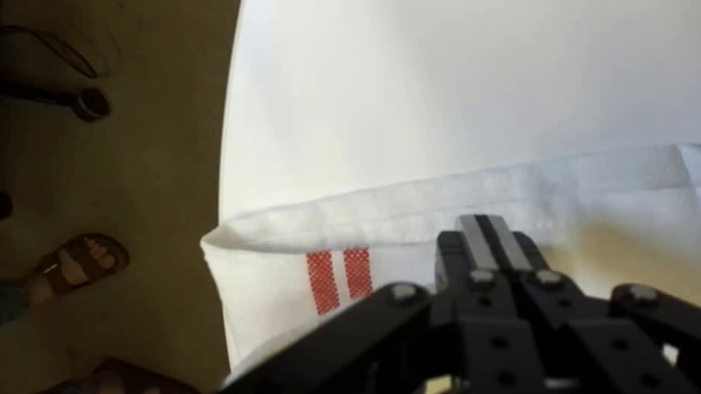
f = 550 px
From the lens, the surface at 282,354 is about 10.3 cm away.
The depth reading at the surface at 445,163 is 20.7 cm.
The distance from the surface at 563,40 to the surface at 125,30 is 121.4 cm.
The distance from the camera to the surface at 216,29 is 114.6 cm.
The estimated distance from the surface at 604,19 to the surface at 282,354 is 14.8 cm.
